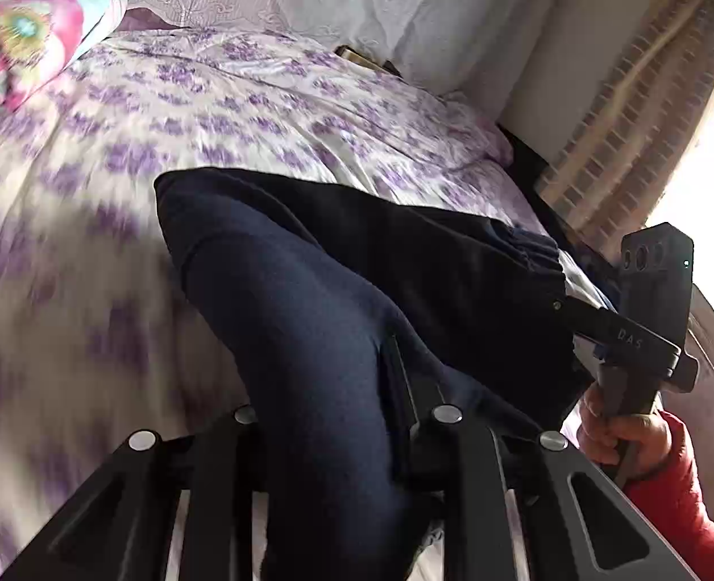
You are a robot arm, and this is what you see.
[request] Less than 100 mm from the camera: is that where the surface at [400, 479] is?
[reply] yep
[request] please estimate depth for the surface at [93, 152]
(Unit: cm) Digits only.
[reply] 24.7
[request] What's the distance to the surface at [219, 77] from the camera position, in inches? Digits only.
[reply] 18.5
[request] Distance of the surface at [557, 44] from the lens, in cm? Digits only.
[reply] 73.6
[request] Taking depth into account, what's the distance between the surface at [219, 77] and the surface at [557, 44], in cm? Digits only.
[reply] 97.5
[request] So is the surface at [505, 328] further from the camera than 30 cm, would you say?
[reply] nope
